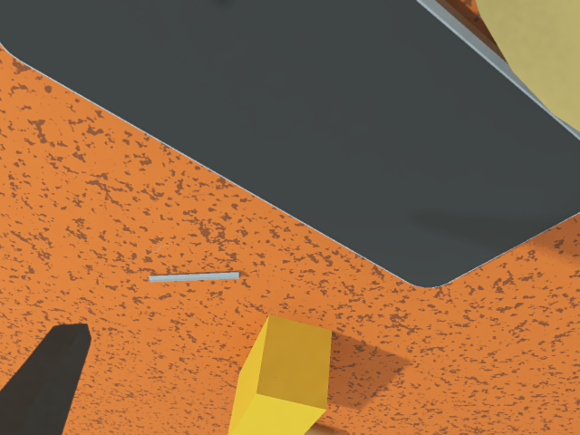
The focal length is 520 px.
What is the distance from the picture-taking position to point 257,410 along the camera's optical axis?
21.7cm

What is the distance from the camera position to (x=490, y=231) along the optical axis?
162 mm

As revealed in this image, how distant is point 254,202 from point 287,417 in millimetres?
98

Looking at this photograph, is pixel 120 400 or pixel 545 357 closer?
pixel 545 357

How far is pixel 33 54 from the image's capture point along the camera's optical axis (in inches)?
5.23

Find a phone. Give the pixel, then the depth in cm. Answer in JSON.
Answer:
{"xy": [333, 116], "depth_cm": 13.7}

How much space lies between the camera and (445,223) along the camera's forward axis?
162 mm

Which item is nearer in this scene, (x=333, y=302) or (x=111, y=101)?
(x=111, y=101)

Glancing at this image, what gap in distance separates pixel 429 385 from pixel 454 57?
18.8cm

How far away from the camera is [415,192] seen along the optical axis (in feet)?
0.503

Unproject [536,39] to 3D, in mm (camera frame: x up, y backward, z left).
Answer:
(36, -107, -50)

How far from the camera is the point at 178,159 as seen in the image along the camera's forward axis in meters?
0.166

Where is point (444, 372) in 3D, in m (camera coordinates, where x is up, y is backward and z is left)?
(-0.074, -0.249, -0.073)

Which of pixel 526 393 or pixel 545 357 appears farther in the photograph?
pixel 526 393

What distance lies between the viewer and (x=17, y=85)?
15.1 cm

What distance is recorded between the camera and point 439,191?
0.152 meters

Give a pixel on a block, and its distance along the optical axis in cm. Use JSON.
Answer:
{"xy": [283, 380], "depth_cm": 21.1}

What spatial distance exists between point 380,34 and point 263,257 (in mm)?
103

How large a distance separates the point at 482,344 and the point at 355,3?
0.548 feet
